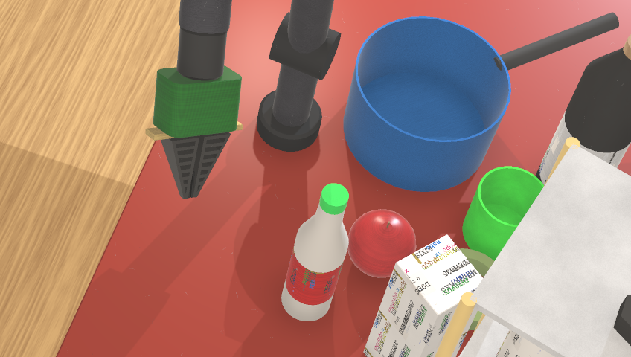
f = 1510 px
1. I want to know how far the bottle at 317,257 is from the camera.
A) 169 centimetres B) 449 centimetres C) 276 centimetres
A) 169 centimetres
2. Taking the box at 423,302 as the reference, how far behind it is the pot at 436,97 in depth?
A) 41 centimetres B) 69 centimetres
A) 41 centimetres
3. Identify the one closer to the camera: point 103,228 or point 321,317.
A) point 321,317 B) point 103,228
A) point 321,317
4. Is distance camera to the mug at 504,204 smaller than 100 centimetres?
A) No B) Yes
A) No
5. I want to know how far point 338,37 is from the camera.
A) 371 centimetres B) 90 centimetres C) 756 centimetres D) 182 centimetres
D) 182 centimetres
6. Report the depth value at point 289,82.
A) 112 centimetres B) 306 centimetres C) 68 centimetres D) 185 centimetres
D) 185 centimetres
